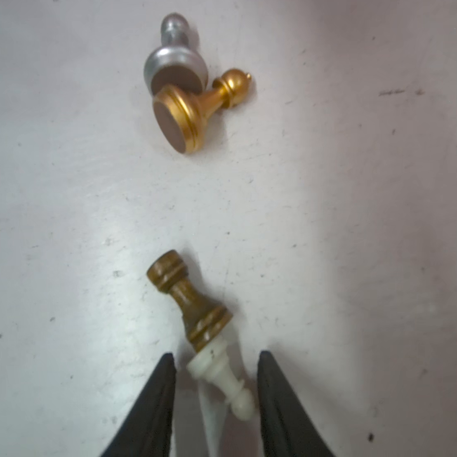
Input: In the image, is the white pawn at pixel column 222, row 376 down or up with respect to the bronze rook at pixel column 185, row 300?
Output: Down.
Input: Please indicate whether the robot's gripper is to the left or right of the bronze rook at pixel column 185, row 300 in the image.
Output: Right.
